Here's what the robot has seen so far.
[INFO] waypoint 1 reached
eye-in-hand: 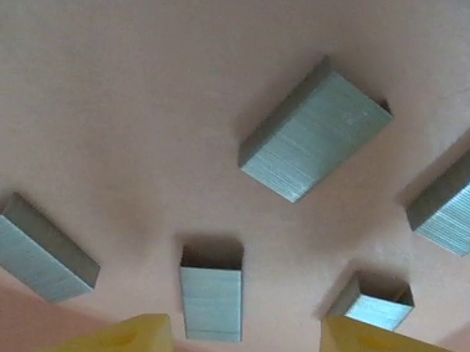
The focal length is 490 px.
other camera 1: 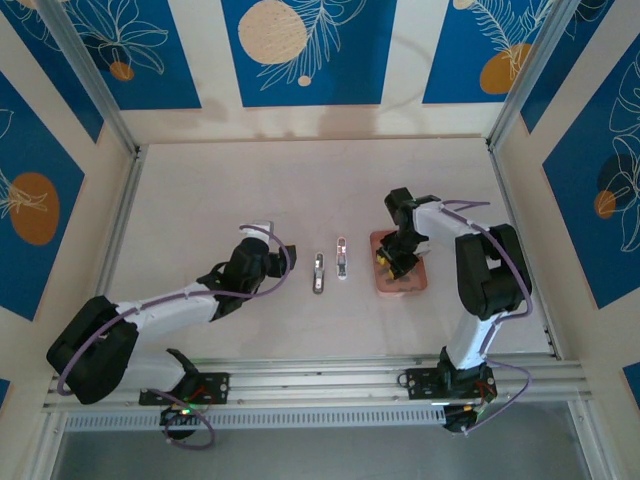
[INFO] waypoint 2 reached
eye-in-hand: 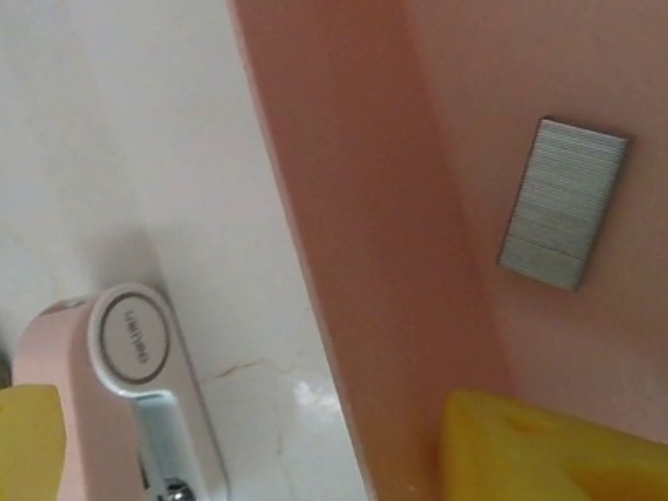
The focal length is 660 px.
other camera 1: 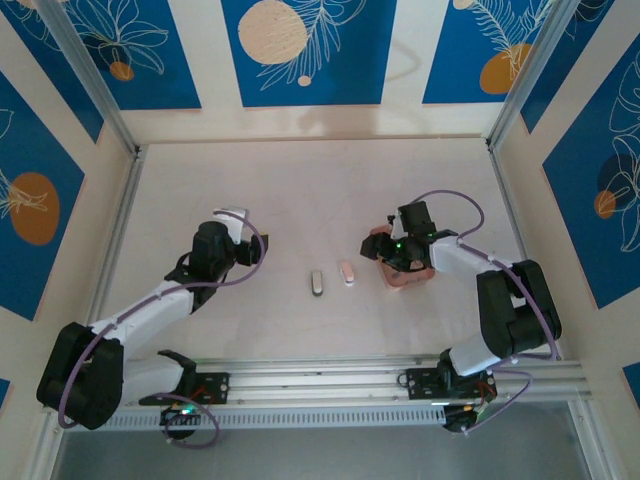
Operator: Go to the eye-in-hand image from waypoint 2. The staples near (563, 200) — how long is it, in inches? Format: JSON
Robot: {"value_in": 1.0}
